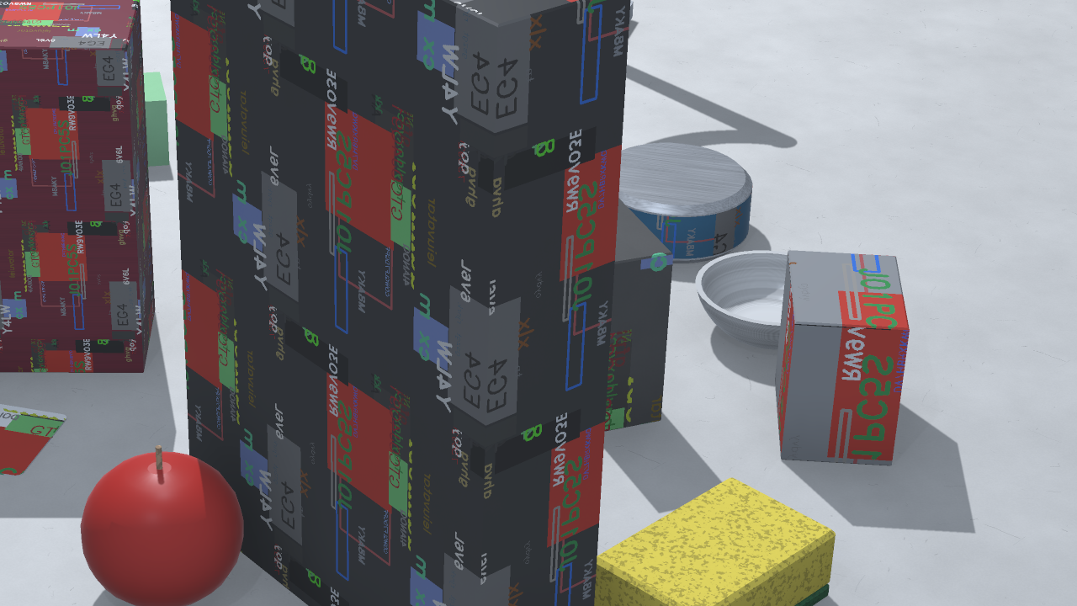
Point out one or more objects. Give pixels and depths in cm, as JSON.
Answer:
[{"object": "box", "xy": [840, 358], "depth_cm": 105.3}]

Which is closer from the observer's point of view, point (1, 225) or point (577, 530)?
point (577, 530)

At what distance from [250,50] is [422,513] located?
0.608ft

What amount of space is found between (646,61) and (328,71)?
0.666 meters

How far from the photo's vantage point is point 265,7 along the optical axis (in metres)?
0.858

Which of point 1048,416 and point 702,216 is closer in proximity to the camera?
point 1048,416

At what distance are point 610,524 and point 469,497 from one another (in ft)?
0.623

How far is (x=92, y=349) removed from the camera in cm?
112.0

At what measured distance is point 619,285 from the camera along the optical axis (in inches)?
41.73

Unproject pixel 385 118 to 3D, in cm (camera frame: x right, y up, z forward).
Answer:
(-5.4, 6.5, 82.0)

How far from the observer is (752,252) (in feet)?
3.953

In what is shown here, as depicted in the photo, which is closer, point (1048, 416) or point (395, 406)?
point (395, 406)

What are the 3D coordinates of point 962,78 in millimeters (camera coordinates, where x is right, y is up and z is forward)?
(269, 142, 1480)

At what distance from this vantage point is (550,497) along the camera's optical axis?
0.870 meters

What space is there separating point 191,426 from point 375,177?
0.212 metres

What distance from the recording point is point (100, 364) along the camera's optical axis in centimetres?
112.4

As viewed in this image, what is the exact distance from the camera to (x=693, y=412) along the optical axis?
1.115m

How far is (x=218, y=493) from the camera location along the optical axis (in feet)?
3.108
